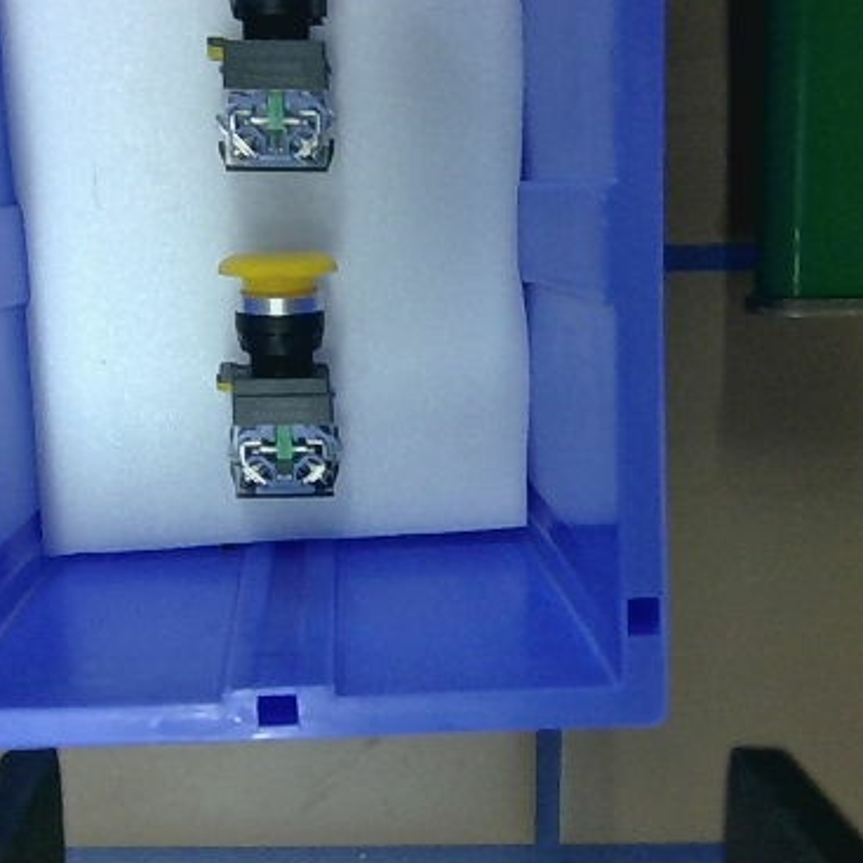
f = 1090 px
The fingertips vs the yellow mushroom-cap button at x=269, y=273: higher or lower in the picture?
lower

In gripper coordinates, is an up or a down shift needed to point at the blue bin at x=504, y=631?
down

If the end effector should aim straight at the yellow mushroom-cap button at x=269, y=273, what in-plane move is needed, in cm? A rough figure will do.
left 3, up 7

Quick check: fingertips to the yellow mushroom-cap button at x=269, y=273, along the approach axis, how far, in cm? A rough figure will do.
19

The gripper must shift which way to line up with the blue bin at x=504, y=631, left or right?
right

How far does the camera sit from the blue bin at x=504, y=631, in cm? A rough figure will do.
31

